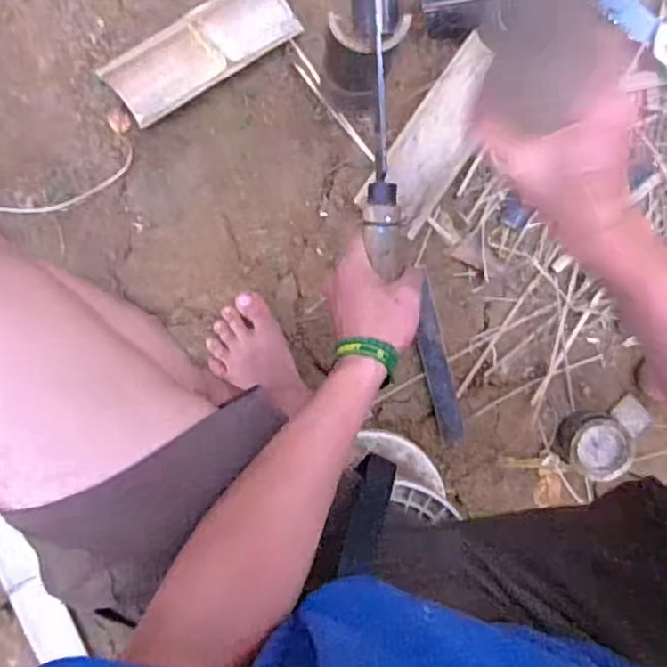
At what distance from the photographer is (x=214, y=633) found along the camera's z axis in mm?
406

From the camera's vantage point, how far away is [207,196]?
2.606ft

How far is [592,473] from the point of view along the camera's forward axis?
0.78 m

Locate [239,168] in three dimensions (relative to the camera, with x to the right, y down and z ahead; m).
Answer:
(-0.105, -0.194, 0.787)

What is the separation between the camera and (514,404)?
816mm

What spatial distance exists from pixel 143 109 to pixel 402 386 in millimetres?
437

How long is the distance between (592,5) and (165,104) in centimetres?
50.9

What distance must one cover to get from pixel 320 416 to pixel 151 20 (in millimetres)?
536

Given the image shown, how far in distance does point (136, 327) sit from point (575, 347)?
536mm

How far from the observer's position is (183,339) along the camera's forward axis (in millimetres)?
827

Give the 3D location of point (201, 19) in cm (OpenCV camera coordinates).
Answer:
(-13.7, -34.0, 72.7)

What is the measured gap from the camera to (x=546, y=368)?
31.58 inches

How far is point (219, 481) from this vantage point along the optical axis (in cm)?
51.5

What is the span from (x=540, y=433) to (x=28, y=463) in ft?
1.93

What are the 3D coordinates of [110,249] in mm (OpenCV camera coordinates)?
(-254, -99, 808)

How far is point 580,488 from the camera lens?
0.81 m

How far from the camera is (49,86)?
0.78 m
